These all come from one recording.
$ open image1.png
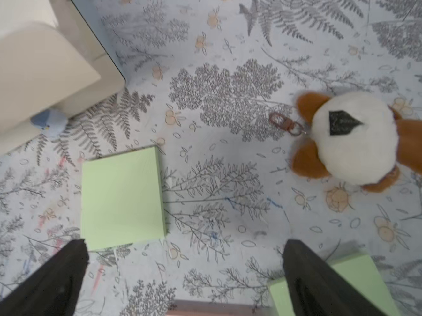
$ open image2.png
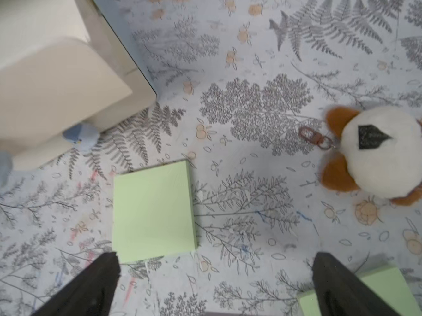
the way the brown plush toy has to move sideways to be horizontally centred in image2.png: left.
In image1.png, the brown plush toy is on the right.
